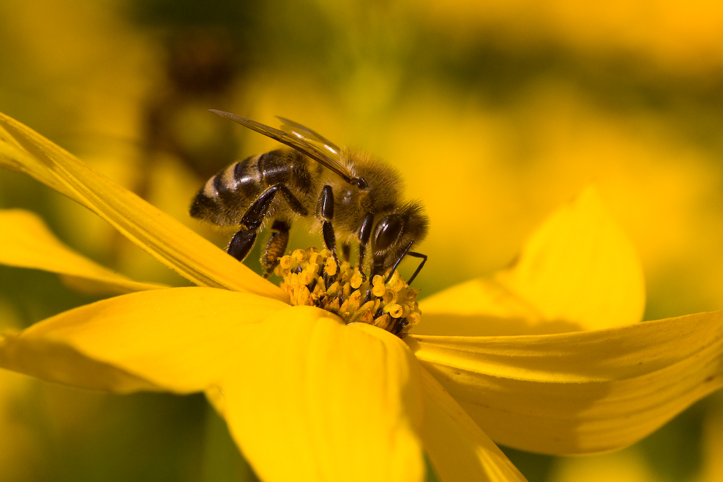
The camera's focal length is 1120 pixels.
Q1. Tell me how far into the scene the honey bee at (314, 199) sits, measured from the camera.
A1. It's about 6.5 cm away.

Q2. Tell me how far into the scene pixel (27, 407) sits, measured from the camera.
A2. It's about 6.2 cm away.

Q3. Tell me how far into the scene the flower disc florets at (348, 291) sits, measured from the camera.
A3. It's about 5.8 cm away.

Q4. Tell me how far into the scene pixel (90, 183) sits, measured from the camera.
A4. It's about 5.1 cm away.

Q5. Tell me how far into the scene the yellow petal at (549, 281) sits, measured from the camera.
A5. It's about 6.6 cm away.

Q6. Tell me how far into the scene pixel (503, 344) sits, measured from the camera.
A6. It's about 4.8 cm away.

